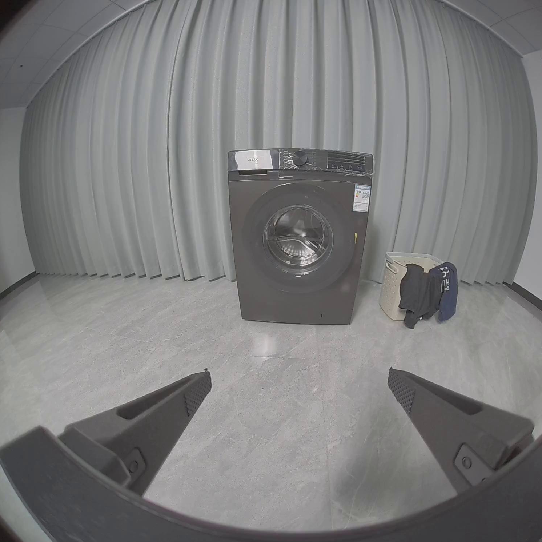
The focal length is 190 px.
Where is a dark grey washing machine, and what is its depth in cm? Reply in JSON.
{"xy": [299, 204], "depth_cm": 74.0}
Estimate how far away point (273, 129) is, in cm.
100.1
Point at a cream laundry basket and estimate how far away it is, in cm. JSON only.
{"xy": [394, 276], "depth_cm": 98.3}
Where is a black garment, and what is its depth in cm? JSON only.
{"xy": [420, 289], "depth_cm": 87.5}
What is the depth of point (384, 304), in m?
1.11
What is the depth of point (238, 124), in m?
1.02
